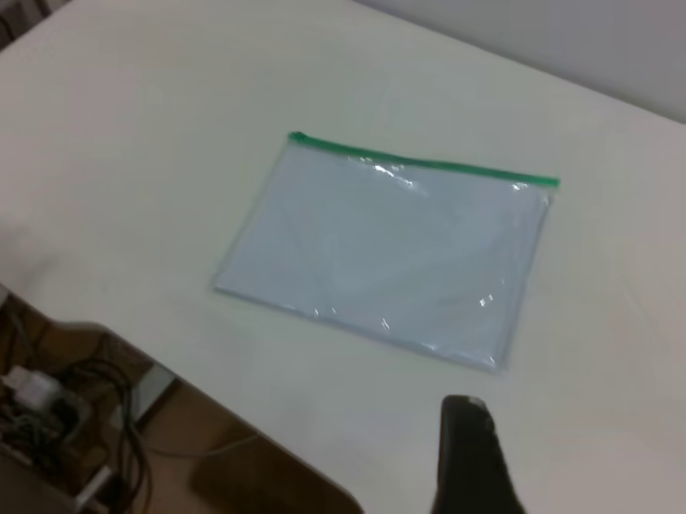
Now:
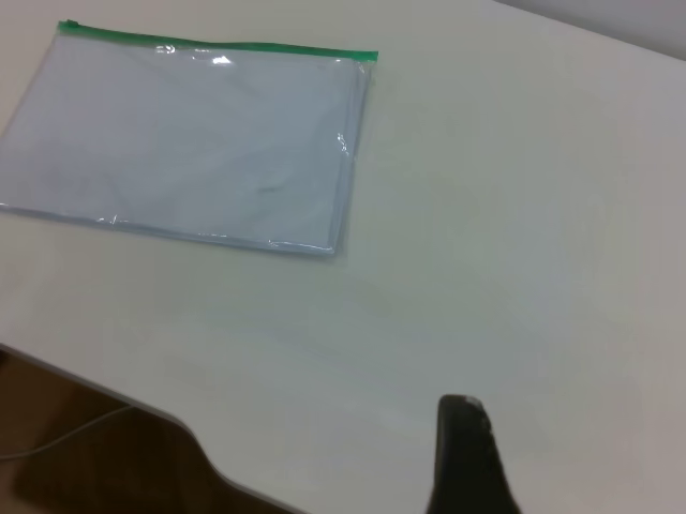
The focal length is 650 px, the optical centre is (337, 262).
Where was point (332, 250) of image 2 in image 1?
[495, 365]
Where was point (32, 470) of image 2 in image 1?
[207, 469]
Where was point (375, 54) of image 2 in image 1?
[557, 181]
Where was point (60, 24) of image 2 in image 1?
[290, 134]
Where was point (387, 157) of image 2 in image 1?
[557, 283]
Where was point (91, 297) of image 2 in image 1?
[296, 377]
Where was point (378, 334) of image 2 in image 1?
[530, 452]
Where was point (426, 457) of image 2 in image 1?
out of view
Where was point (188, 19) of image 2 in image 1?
[394, 137]
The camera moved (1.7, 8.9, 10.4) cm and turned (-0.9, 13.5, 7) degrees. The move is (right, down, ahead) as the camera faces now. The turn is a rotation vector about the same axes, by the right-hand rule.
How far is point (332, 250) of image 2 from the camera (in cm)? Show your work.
Match in image 1: (495, 365)
Lens distortion: small
Without the rotation = (495, 365) rotated by (0.9, -13.5, -7) degrees = (349, 341)
Disparity in y = 341 - 250 = 91 px
Pixels from centre = 341 - 262 = 79 px
Depth = (focal length * move down - pixels from centre * move ahead) / disparity = (650 * 8.9 - 79 * 10.4) / 91 = (5785 - 821.6) / 91 = 4963.4 / 91 = 54.5 cm
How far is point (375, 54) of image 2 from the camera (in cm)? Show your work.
Match in image 1: (557, 181)
Lens distortion: small
Without the rotation = (557, 181) rotated by (0.9, -13.5, -7) degrees = (385, 159)
Disparity in y = 159 - 54 = 105 px
Pixels from centre = 159 - 262 = -103 px
Depth = (focal length * move down - pixels from centre * move ahead) / disparity = (650 * 8.9 - (-103) * 10.4) / 105 = (5785 - (-1071.2)) / 105 = 6856.2 / 105 = 65.3 cm
